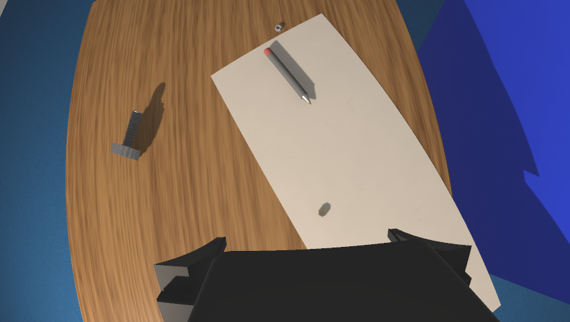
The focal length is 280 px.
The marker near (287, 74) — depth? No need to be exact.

~37 cm

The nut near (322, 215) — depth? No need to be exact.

~34 cm

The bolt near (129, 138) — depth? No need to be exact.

~38 cm

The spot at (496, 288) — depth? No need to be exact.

~100 cm

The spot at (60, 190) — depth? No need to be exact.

~145 cm

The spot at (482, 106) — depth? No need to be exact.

~65 cm

